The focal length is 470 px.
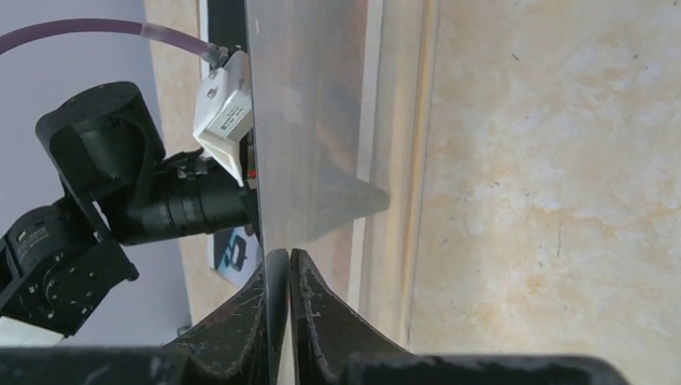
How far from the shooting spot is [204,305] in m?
0.72

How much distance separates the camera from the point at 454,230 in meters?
0.37

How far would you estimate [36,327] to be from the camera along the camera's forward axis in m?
0.29

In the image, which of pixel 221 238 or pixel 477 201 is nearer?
pixel 477 201

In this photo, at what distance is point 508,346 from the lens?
0.35 meters

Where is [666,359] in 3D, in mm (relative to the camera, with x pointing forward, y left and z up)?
(280, -185, -95)

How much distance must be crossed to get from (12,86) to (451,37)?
626 millimetres

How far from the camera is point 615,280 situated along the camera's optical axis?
0.954 feet

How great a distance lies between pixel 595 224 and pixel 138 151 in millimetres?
293

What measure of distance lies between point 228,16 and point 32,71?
346 mm

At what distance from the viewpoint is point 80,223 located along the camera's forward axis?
1.004 ft

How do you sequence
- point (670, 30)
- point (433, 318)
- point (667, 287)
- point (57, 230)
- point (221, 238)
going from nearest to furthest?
point (670, 30) → point (667, 287) → point (57, 230) → point (433, 318) → point (221, 238)

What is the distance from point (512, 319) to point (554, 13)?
0.21 meters

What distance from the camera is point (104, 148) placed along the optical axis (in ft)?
0.94

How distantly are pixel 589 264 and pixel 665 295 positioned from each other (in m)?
0.04

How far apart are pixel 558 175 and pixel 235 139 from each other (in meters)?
0.20

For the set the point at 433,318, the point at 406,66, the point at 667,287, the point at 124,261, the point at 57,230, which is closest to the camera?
the point at 667,287

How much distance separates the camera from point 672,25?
252 millimetres

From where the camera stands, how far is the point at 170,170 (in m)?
0.33

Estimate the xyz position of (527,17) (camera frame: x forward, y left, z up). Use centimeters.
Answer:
(30.1, -11.6, 11.0)

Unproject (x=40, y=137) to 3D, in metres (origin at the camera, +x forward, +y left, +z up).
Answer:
(0.273, 0.187, 0.035)

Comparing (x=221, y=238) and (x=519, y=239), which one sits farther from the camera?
(x=221, y=238)

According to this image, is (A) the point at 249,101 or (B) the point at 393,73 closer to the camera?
(A) the point at 249,101
